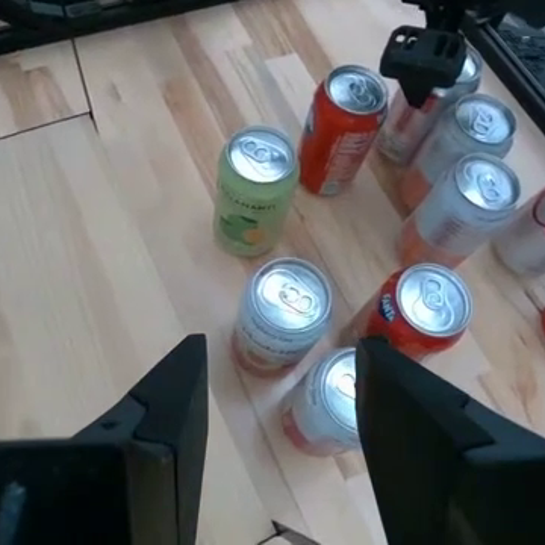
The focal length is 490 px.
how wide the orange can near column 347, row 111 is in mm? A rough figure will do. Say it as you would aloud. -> sixty-one millimetres
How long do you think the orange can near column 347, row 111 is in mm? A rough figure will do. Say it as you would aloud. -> one hundred thirty millimetres
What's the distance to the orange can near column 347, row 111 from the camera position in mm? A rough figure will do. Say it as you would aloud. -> three hundred ninety-eight millimetres
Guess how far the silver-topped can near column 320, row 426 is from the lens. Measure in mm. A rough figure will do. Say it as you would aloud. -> three hundred twenty millimetres
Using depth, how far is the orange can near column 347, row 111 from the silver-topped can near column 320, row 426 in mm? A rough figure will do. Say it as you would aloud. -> two hundred forty-eight millimetres
